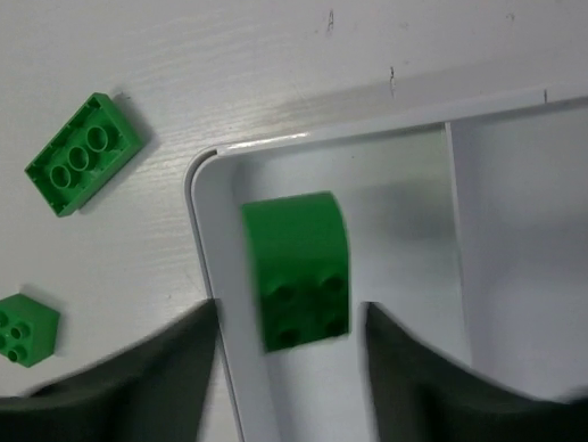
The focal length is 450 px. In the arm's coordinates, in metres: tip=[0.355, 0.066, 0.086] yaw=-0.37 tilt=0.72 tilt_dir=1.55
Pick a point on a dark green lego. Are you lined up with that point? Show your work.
Dark green lego: at (297, 270)
Where the gripper would land if lowered straight down: (290, 311)
Error right in the image ≈ 0.006 m
Error up in the image ≈ 0.017 m
Image right, in the arm's axes = (cos(yaw), sin(yaw)) = (cos(-0.37), sin(-0.37)) = (0.932, -0.362)
Image up, in the arm's axes = (-sin(yaw), cos(yaw)) = (0.362, 0.932)
Move = error right × image right + error up × image up = 0.006 × (0.932, -0.362) + 0.017 × (0.362, 0.932) = (0.012, 0.014) m
Target = tip + move = (0.355, 0.066) + (0.012, 0.014) = (0.367, 0.080) m
Length of the move = √(0.012² + 0.014²) = 0.018 m
Lined up (within 0.02 m)? 0.018 < 0.02, so yes
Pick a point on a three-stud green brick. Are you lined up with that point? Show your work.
Three-stud green brick: at (84, 153)
Where the gripper would land if lowered straight down: (290, 311)
Error right in the image ≈ -0.133 m
Error up in the image ≈ 0.053 m
Image right, in the arm's axes = (cos(yaw), sin(yaw)) = (cos(-0.37), sin(-0.37)) = (0.932, -0.362)
Image up, in the arm's axes = (-sin(yaw), cos(yaw)) = (0.362, 0.932)
Move = error right × image right + error up × image up = -0.133 × (0.932, -0.362) + 0.053 × (0.362, 0.932) = (-0.105, 0.098) m
Target = tip + move = (0.355, 0.066) + (-0.105, 0.098) = (0.250, 0.164) m
Length of the move = √((-0.105)² + 0.098²) = 0.144 m
Lined up (within 0.02 m)? 0.144 ≥ 0.02, so no
